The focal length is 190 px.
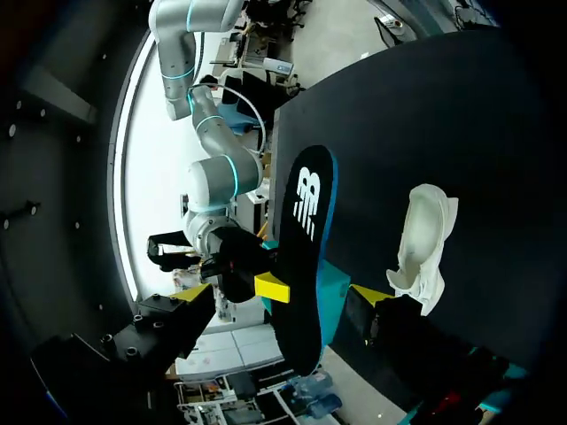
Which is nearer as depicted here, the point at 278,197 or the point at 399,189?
the point at 399,189

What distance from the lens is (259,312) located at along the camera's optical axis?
9.829ft

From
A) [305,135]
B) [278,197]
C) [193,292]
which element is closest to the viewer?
[193,292]

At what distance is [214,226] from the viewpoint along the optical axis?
1.051ft

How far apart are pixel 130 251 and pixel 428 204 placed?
372.4cm

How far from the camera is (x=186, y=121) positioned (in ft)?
8.020

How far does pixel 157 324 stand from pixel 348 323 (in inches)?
23.36

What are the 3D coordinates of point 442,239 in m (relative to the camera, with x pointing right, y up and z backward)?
(0.251, -0.035, -0.212)

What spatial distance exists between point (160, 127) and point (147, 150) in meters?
0.414

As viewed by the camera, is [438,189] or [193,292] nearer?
[193,292]

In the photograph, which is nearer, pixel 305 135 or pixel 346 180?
pixel 346 180

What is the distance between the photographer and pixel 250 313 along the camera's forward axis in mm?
2943

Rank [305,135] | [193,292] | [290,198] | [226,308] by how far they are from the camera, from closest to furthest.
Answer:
1. [193,292]
2. [290,198]
3. [305,135]
4. [226,308]

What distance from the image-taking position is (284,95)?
180.5 centimetres

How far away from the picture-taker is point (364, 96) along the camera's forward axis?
15.99 inches

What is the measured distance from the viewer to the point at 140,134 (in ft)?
7.112

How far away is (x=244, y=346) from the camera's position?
8.258 feet

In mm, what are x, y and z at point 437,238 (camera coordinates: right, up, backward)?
(251, -35, -225)

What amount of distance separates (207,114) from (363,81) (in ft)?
1.472

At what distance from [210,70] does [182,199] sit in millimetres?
2306

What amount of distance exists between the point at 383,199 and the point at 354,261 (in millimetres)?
193

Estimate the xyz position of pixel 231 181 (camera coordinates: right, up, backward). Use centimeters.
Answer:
(-10.4, 7.5, -37.4)

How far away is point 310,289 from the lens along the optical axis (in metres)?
0.151
